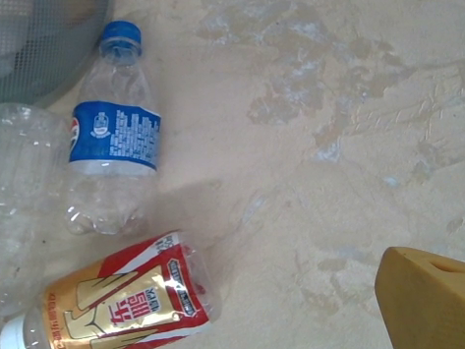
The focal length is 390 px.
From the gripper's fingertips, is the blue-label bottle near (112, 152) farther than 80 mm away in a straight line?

Yes.

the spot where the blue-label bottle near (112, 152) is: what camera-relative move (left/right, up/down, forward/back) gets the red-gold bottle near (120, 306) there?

Left: 11 mm / up: 83 mm / forward: 36 mm.

